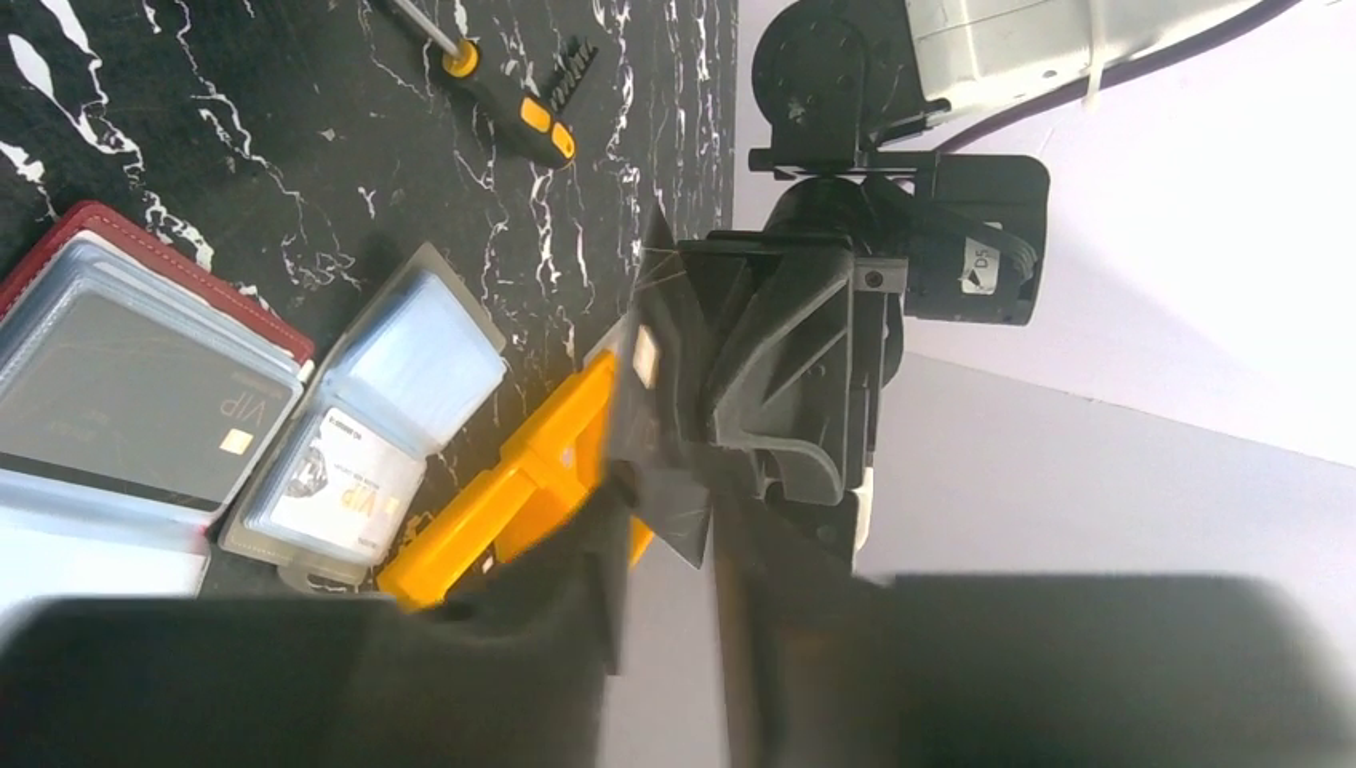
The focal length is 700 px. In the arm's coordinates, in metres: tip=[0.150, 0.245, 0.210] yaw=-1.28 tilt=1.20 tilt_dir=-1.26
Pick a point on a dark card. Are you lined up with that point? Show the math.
Dark card: pixel (136, 420)
Where the gripper would land, going straight down: (58, 284)
Gap right in the picture ~ -0.010 m (measured parallel to the ground, though from here the point appears right of the landing spot)
Gap up in the picture ~ -0.047 m
Picture right, in the arm's axes = (cos(yaw), sin(yaw)) = (cos(-1.28), sin(-1.28)) = (0.287, -0.958)
Picture up, in the arm's axes = (-sin(yaw), cos(yaw)) = (0.958, 0.287)
Move = gap right * picture right + gap up * picture up = -0.010 * (0.287, -0.958) + (-0.047) * (0.958, 0.287) = (-0.048, -0.004) m
Target = tip + move = (0.150, 0.245) + (-0.048, -0.004) = (0.102, 0.241) m
Length of the move = sqrt((-0.048)**2 + (-0.004)**2) = 0.048 m
Lined up (within 0.02 m)? 0.048 >= 0.02, so no
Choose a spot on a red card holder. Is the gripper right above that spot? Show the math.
Red card holder: pixel (96, 264)
Where the gripper would land, going straight down: (58, 284)
Gap right in the picture ~ 0.010 m
Gap up in the picture ~ 0.000 m
Picture right, in the arm's axes = (cos(yaw), sin(yaw)) = (cos(-1.28), sin(-1.28)) = (0.287, -0.958)
Picture up, in the arm's axes = (-sin(yaw), cos(yaw)) = (0.958, 0.287)
Move = gap right * picture right + gap up * picture up = 0.010 * (0.287, -0.958) + 0.000 * (0.958, 0.287) = (0.003, -0.010) m
Target = tip + move = (0.150, 0.245) + (0.003, -0.010) = (0.153, 0.235) m
Length of the move = sqrt(0.003**2 + (-0.010)**2) = 0.010 m
Lined up (within 0.02 m)? 0.010 < 0.02, so yes
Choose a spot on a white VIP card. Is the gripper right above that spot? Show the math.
White VIP card: pixel (328, 480)
Where the gripper would land, going straight down: (58, 284)
Gap right in the picture ~ 0.032 m
Gap up in the picture ~ -0.139 m
Picture right, in the arm's axes = (cos(yaw), sin(yaw)) = (cos(-1.28), sin(-1.28)) = (0.287, -0.958)
Picture up, in the arm's axes = (-sin(yaw), cos(yaw)) = (0.958, 0.287)
Move = gap right * picture right + gap up * picture up = 0.032 * (0.287, -0.958) + (-0.139) * (0.958, 0.287) = (-0.124, -0.071) m
Target = tip + move = (0.150, 0.245) + (-0.124, -0.071) = (0.026, 0.174) m
Length of the move = sqrt((-0.124)**2 + (-0.071)**2) = 0.143 m
Lined up (within 0.02 m)? 0.143 >= 0.02, so no
